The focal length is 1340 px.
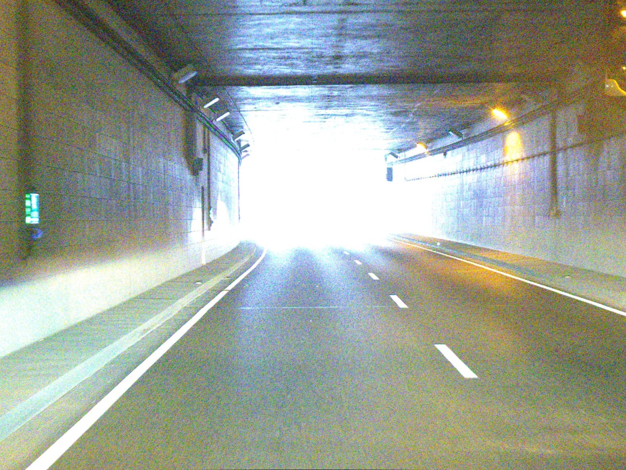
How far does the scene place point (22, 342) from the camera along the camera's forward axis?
1302 cm

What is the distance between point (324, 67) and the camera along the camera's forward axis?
29.2 m

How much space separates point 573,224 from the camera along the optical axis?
3219cm

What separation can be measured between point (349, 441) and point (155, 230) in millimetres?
14505

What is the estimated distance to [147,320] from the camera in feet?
56.4

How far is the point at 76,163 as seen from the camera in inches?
625

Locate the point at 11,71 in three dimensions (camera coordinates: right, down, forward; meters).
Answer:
(-2.86, -1.54, 12.68)

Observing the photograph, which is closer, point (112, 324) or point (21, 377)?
point (21, 377)

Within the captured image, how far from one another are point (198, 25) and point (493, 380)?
38.7ft

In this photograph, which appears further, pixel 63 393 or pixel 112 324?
pixel 112 324

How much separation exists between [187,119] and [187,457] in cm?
2082

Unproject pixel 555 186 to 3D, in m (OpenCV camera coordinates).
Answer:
(6.23, -1.25, 34.53)

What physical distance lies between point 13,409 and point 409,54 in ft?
60.7

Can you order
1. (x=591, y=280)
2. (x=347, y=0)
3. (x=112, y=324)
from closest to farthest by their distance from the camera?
(x=112, y=324) → (x=347, y=0) → (x=591, y=280)

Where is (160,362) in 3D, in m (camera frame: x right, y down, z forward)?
(-1.56, 1.29, 13.65)

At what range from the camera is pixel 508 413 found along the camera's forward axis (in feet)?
34.0

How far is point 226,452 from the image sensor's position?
8.67m

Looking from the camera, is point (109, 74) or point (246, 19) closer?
point (109, 74)

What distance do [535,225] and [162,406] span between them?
28.3m

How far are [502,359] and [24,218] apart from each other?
507 centimetres

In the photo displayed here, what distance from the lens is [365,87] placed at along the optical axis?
112 ft

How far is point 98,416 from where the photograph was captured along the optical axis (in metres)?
10.1

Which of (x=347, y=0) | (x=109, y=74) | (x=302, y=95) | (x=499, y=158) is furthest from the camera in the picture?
(x=499, y=158)
